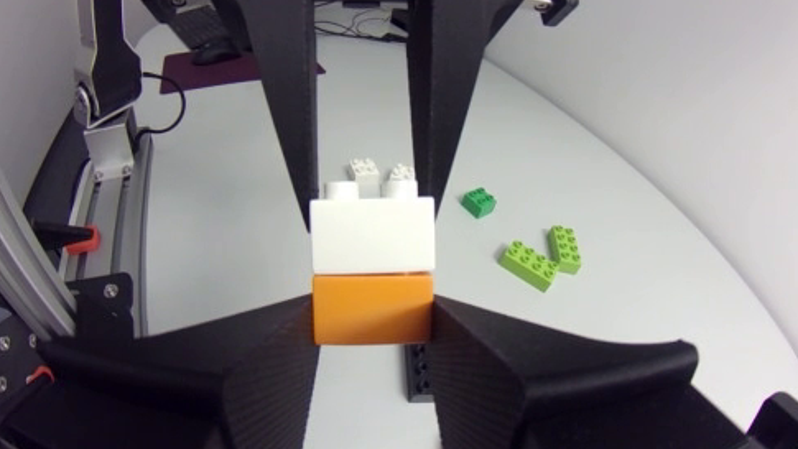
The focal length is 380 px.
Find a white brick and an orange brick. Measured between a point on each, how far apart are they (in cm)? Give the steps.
White brick: pixel (369, 232), depth ≈ 9.4 cm
Orange brick: pixel (369, 306), depth ≈ 9.3 cm
Difference in the image plane ≈ 1.9 cm
Depth difference = 9.4 - 9.3 = 0.1 cm
Distance = √(difference in the image plane² + depth difference²) = √(1.9² + 0.1²) = 1.9 cm
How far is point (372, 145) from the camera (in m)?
0.56
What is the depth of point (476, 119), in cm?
68.8
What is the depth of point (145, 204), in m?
0.38
